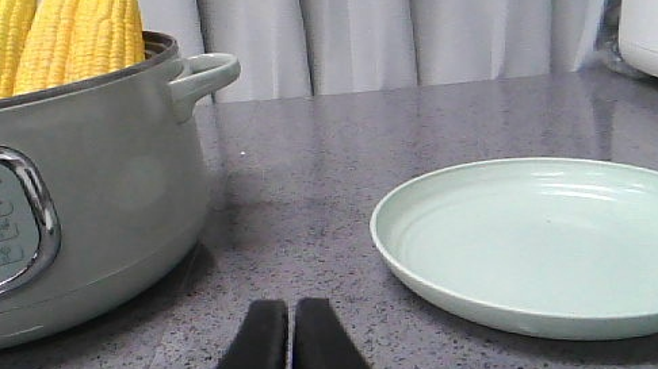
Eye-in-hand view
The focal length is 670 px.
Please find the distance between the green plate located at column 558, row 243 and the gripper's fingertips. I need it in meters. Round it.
0.31 metres
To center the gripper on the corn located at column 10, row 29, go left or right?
Left
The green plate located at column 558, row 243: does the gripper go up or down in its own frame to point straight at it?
Down
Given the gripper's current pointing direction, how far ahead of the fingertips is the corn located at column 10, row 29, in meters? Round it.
0.36 metres
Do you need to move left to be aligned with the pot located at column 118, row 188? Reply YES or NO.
YES
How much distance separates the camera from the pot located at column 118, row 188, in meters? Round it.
0.34 metres
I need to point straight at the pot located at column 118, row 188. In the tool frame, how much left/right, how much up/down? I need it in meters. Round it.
Left: 0.08 metres / down: 0.05 metres
